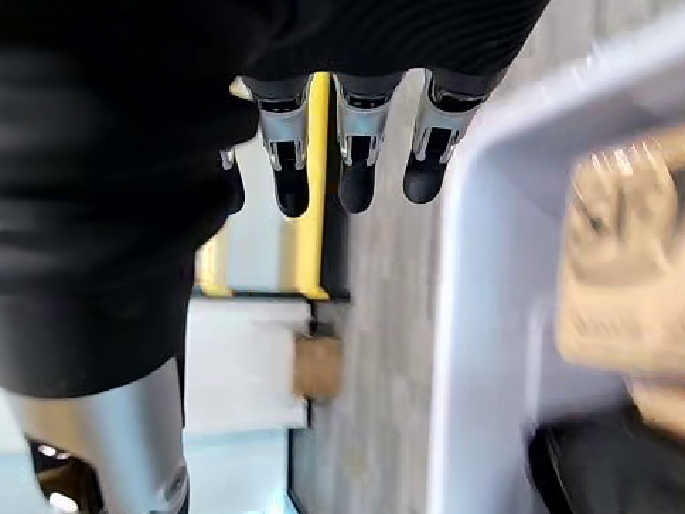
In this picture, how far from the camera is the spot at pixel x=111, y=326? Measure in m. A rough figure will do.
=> Approx. 0.06 m
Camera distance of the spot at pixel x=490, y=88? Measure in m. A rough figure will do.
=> Approx. 0.12 m
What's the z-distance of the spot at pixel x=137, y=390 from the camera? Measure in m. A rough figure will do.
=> Approx. 0.07 m
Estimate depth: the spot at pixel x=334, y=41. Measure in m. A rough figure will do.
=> Approx. 0.08 m
